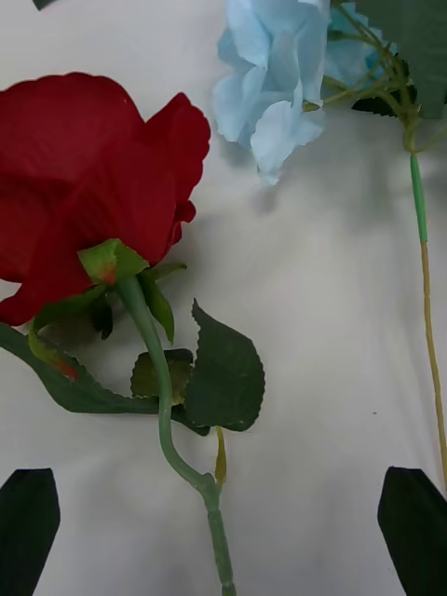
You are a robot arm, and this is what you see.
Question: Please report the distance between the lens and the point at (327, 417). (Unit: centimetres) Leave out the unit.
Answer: 18.1

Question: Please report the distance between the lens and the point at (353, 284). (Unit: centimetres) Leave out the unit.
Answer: 19.8

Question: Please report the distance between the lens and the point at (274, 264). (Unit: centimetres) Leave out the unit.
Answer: 18.6

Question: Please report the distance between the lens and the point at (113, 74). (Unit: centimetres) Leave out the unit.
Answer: 17.7

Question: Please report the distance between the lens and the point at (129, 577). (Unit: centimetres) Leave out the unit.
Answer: 14.4

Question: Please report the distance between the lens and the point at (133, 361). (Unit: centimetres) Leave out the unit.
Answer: 15.7

